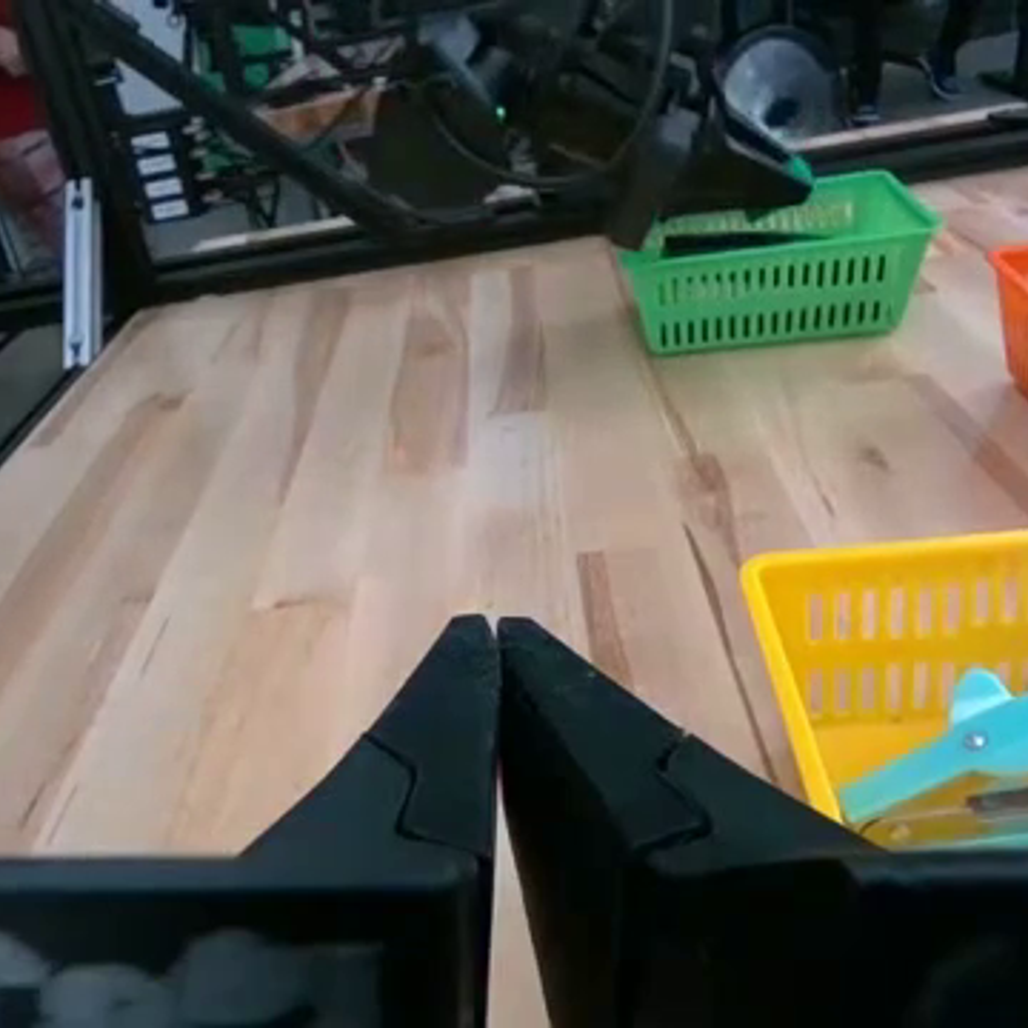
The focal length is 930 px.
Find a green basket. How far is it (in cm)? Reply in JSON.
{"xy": [800, 289], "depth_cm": 46.3}
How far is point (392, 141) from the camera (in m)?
0.42
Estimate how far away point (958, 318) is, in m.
0.47
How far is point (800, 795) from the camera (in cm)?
25.0
